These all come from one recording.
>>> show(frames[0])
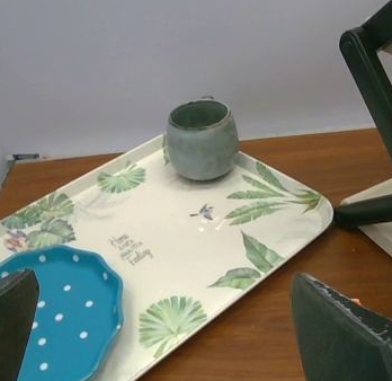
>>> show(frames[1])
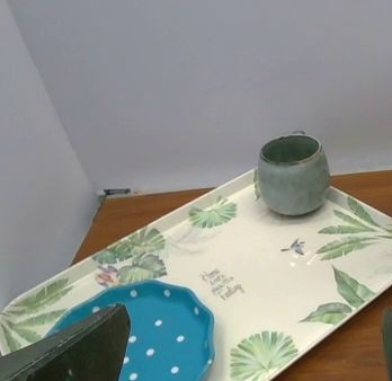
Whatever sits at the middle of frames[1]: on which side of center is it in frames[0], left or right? Left
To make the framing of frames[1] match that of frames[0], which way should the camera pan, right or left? Right
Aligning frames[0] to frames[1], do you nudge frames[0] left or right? Right
